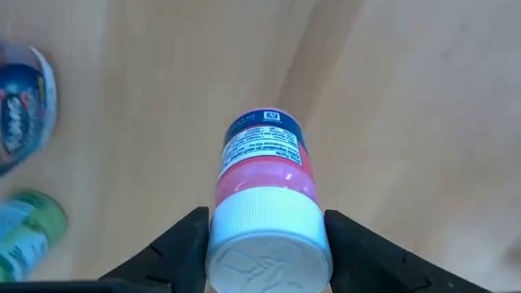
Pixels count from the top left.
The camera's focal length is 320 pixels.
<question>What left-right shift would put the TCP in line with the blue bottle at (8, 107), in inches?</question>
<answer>Left 4.9 in</answer>
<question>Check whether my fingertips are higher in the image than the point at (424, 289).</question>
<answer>Yes</answer>
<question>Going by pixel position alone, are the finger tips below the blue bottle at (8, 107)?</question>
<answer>Yes</answer>
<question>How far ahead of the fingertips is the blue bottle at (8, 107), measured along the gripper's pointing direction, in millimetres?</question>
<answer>58 mm</answer>
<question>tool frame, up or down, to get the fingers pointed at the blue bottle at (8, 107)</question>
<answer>Up</answer>
